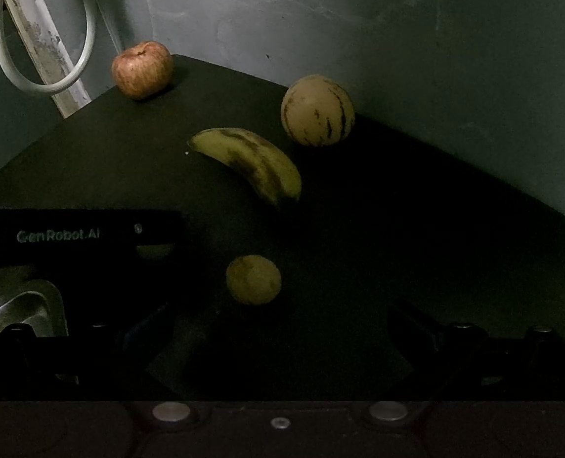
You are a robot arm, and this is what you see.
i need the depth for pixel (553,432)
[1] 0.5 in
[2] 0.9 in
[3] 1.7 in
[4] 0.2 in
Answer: 3
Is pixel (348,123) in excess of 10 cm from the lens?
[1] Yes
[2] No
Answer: 1
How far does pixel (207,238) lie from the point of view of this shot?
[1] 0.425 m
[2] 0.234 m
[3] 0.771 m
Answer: 2
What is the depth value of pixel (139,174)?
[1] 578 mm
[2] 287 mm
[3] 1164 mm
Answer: 2
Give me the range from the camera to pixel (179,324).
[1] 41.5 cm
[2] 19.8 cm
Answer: 2
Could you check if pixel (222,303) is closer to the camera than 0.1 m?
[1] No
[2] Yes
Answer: 1
